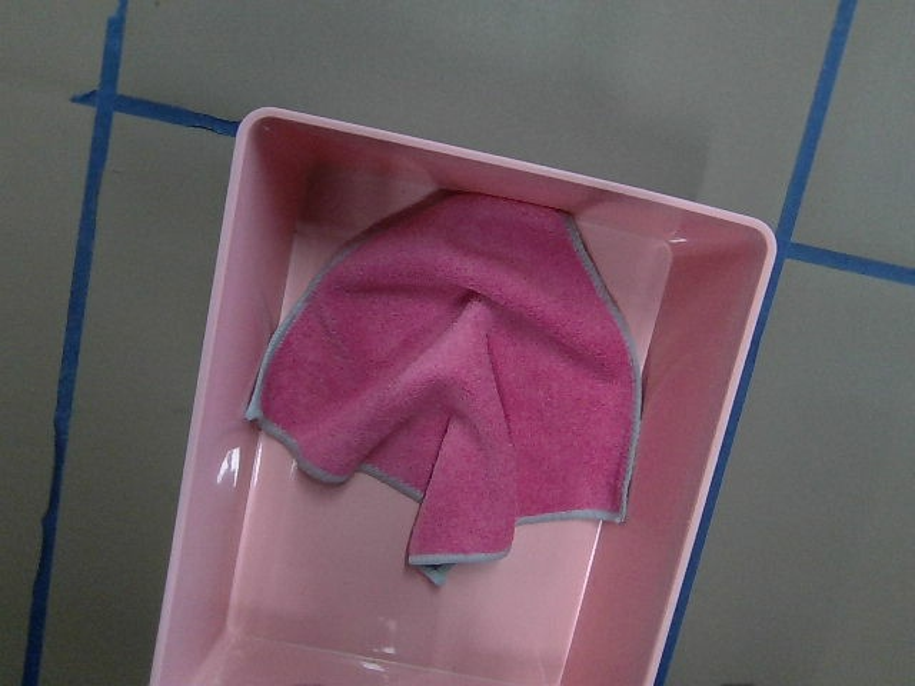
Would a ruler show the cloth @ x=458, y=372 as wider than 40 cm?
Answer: No
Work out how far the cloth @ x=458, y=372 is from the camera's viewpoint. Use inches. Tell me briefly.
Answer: From where the picture was taken, the cloth @ x=458, y=372 is about 14.6 in away.
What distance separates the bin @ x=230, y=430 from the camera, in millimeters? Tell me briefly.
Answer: From where the picture was taken, the bin @ x=230, y=430 is about 351 mm away.
